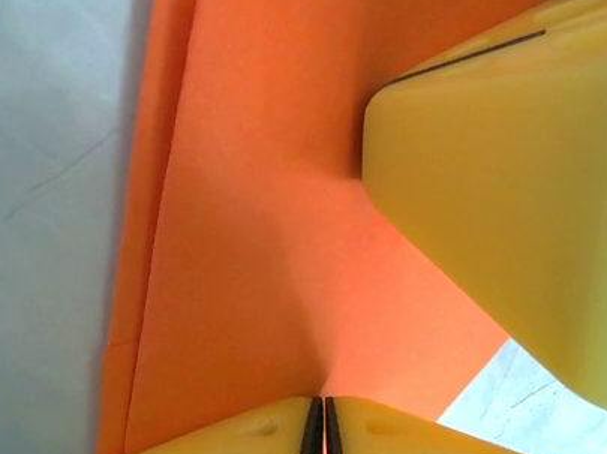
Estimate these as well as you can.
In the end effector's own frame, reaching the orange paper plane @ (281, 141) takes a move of 5 millimetres left, 48 millimetres up and 0 millimetres back.
